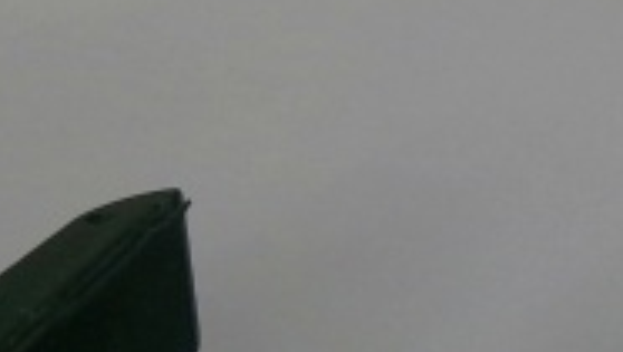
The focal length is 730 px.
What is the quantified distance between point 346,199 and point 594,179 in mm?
67

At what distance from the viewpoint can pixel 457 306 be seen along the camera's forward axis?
0.165m

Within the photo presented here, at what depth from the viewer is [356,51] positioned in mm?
244

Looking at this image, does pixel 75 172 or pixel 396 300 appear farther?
pixel 75 172

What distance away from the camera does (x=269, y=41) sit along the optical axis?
253mm

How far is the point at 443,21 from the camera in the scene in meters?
0.252

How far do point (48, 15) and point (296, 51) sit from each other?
9.5 centimetres

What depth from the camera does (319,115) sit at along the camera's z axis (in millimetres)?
221

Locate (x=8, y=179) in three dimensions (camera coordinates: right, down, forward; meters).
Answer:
(-0.081, 0.001, 0.217)

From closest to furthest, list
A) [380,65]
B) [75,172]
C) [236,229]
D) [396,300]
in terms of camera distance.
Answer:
[396,300] → [236,229] → [75,172] → [380,65]

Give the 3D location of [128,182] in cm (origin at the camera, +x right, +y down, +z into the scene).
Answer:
(-4.8, 0.2, 21.0)

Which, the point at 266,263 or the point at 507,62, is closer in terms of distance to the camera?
the point at 266,263

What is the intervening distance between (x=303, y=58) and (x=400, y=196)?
0.239 ft

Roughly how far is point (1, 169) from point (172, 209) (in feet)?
0.479

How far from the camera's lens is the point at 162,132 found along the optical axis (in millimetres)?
225

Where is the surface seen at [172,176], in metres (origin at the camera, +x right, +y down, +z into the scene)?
(-0.037, 0.000, 0.210)

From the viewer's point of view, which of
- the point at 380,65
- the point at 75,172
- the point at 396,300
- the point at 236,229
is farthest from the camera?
the point at 380,65

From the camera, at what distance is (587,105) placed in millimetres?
210

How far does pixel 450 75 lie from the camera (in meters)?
0.229

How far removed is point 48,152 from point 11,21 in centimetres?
7.9

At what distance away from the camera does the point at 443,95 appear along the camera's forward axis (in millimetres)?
221

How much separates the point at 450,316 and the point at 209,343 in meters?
0.054

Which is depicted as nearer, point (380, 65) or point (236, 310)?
point (236, 310)
